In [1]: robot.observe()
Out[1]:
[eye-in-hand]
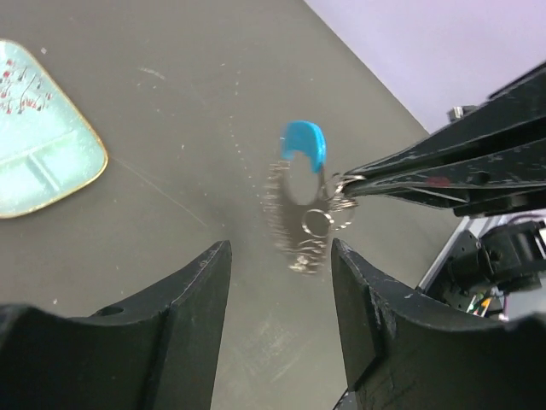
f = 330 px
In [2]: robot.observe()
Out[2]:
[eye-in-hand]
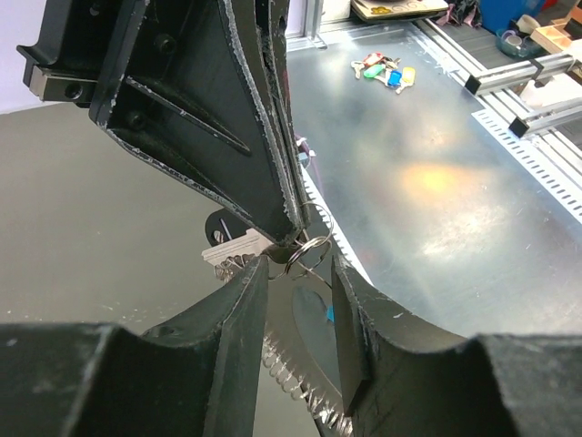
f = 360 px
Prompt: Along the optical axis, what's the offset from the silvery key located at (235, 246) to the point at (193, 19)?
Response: -1.1 inches

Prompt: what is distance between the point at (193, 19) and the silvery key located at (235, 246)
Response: 3.3 inches

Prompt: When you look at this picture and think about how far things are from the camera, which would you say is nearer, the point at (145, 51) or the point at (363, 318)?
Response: the point at (363, 318)

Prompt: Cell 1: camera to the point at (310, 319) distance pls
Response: 16.6 inches

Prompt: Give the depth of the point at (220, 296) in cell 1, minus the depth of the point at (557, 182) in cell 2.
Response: -17.1 inches

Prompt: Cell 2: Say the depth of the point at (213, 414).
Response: 2.5 inches

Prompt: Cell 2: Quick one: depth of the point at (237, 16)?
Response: 4.2 inches

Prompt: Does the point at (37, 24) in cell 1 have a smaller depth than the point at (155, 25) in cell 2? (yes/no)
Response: no

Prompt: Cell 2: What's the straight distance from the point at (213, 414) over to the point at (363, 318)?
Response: 1.5 inches

